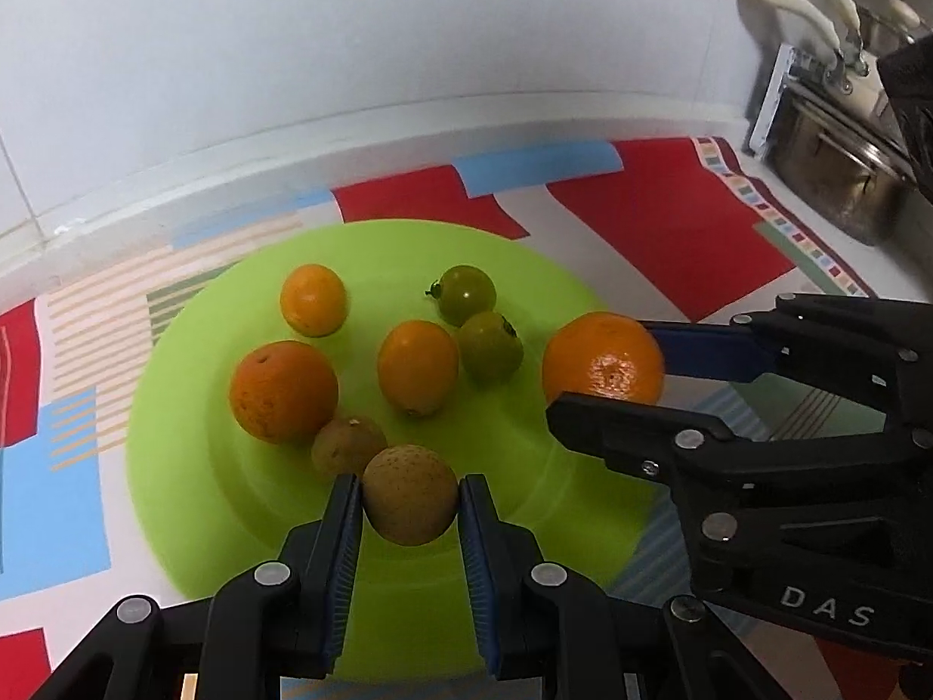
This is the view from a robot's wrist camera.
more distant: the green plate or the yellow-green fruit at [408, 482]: green plate
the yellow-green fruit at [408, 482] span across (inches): 0.9
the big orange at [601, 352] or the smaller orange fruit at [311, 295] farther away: smaller orange fruit
